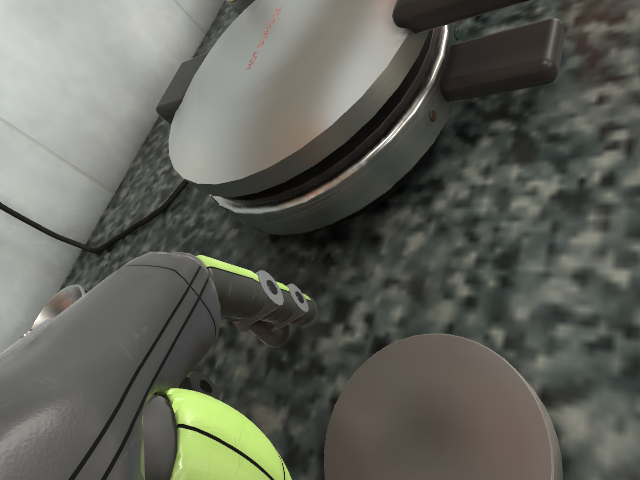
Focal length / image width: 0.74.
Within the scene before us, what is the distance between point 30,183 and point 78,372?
0.55 metres

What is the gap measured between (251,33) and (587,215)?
256 millimetres

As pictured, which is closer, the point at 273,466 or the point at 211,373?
the point at 273,466

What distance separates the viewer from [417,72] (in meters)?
0.29

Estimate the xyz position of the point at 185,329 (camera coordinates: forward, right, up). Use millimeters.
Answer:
(113, -32, -21)

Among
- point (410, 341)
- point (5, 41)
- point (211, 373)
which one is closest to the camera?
point (410, 341)

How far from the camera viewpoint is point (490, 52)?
282mm

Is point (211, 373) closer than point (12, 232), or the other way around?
point (211, 373)

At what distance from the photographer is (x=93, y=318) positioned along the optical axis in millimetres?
99

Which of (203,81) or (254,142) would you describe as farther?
(203,81)

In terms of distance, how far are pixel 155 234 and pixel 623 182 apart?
0.42 m

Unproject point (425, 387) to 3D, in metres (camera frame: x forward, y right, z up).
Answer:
(0.234, 0.052, -0.072)

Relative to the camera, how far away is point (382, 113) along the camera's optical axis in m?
0.29

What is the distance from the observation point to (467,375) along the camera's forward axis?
0.23m

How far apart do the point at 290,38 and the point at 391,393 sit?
22.6 cm

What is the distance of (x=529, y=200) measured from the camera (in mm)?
271

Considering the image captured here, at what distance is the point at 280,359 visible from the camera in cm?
31.7

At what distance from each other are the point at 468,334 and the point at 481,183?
0.321 ft

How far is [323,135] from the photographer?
266 millimetres

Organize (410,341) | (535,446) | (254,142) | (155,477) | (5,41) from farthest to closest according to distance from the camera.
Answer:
(5,41)
(254,142)
(410,341)
(535,446)
(155,477)

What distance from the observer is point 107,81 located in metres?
0.61

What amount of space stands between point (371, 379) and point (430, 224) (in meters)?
0.11

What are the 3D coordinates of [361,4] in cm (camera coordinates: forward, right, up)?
(28.5, 2.5, 14.0)
